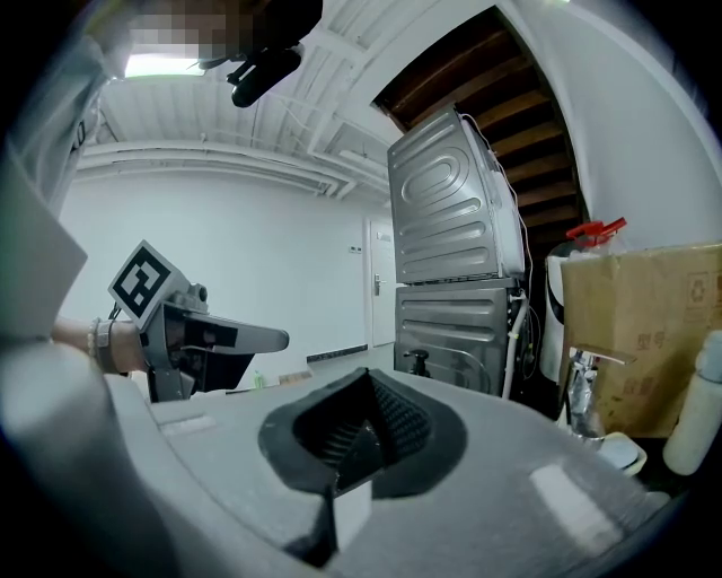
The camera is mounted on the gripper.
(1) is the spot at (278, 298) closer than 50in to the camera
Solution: no
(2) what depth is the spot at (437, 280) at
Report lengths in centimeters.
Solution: 68.0cm
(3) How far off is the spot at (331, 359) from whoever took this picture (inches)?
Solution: 83.7in
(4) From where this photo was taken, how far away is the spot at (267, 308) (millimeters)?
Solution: 1766mm
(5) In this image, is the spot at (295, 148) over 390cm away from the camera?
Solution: no
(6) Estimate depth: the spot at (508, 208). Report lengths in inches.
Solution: 19.4in
